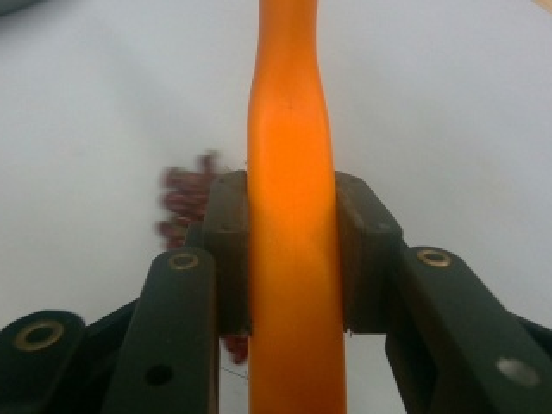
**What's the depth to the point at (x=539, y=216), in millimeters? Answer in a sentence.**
The z-distance from the camera to the point at (x=539, y=216) is 213 mm.

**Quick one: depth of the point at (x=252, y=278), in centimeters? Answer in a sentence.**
The camera is separated from the point at (x=252, y=278) by 8.6 cm.

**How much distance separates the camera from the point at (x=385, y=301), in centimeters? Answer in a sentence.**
Measured from the camera, the point at (x=385, y=301) is 8.1 cm away.

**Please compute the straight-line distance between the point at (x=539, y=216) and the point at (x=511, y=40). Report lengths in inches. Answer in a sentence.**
The distance of the point at (x=539, y=216) from the point at (x=511, y=40) is about 4.7 in.

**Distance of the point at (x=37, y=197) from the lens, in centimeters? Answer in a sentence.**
From the viewpoint of this photo, the point at (x=37, y=197) is 20.2 cm away.

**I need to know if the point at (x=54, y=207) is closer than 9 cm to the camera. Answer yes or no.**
no

